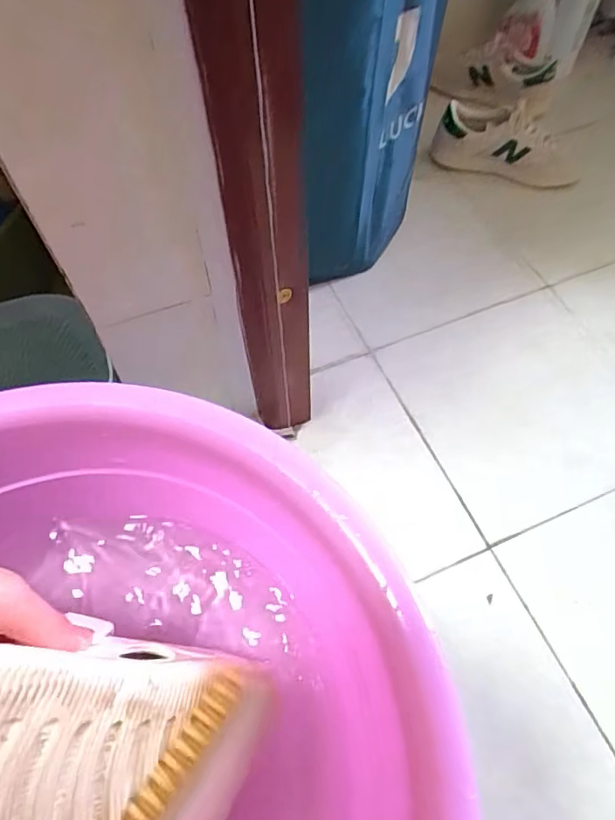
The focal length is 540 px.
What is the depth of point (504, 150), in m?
0.888
